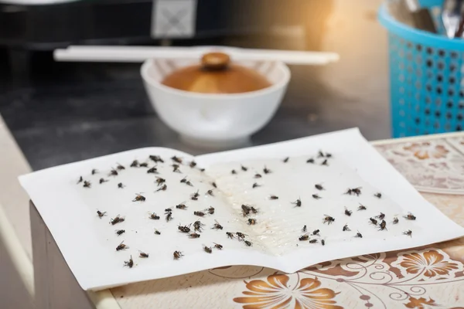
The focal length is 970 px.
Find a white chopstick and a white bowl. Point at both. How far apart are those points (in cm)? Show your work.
White chopstick: at (190, 55), depth ≈ 82.3 cm
White bowl: at (215, 107), depth ≈ 78.8 cm
Difference across the image ≈ 5.1 cm
Depth difference = 82.3 - 78.8 = 3.5 cm
Straight-line distance = √(difference across the image² + depth difference²) = √(5.1² + 3.5²) = 6.2 cm
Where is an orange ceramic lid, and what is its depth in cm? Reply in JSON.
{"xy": [216, 76], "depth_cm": 80.7}
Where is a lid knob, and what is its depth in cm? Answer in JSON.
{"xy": [215, 61], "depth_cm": 80.0}
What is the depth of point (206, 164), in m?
0.613
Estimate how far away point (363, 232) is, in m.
0.557
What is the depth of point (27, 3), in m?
0.873
